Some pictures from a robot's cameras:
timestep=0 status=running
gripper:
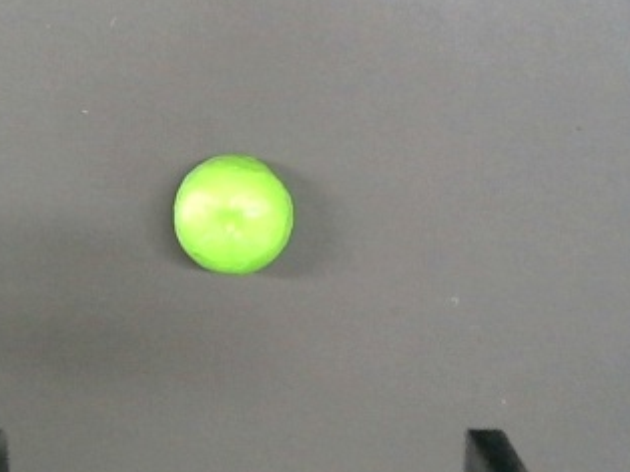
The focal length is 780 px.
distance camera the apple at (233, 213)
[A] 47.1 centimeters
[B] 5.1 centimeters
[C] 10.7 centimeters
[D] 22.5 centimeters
[A] 47.1 centimeters
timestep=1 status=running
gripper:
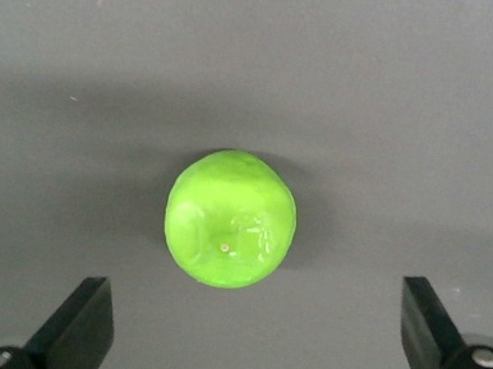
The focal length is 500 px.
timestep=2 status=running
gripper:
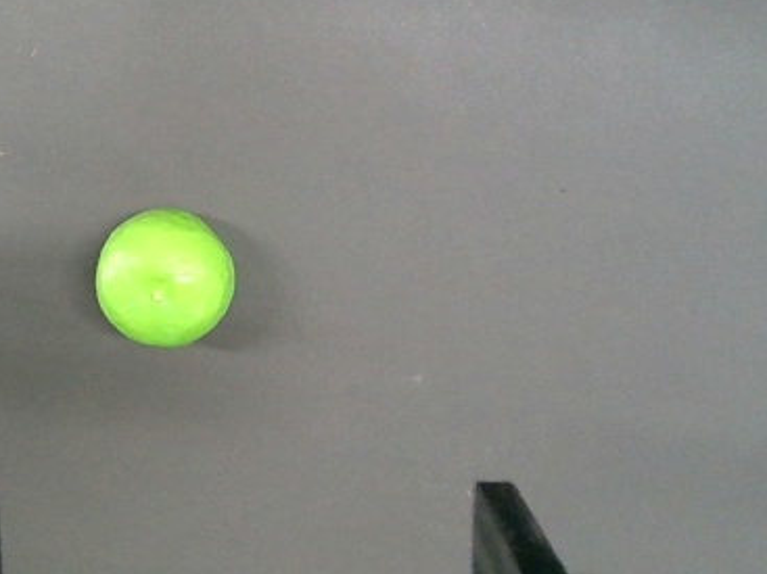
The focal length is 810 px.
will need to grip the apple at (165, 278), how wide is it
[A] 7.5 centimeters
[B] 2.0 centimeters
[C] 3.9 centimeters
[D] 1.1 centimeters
[A] 7.5 centimeters
